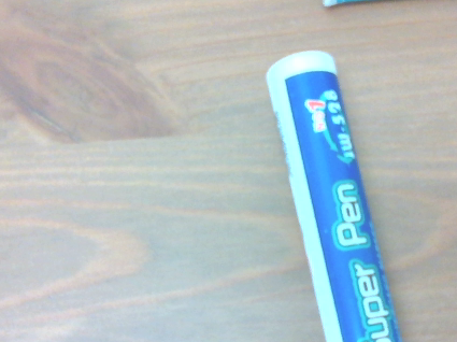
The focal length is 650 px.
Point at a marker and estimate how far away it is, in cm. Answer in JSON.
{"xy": [353, 280], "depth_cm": 14.4}
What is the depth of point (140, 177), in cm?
16.6
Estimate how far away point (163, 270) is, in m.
0.161
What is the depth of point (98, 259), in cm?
16.1
